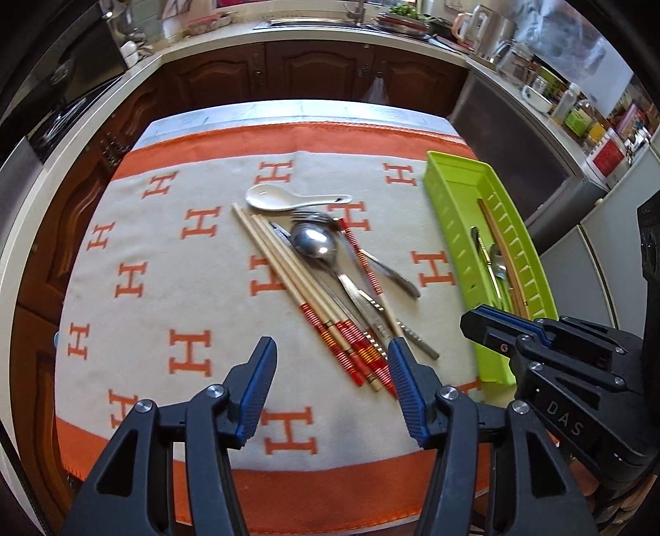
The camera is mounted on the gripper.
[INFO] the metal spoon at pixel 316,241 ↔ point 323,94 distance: 796 mm.
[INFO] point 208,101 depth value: 662 mm.
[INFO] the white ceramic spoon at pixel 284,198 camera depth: 281 mm.
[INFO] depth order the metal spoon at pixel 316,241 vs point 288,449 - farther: The metal spoon at pixel 316,241.
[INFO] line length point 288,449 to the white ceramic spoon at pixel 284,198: 260 mm.
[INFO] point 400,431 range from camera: 192 mm.
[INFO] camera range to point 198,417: 62 mm.
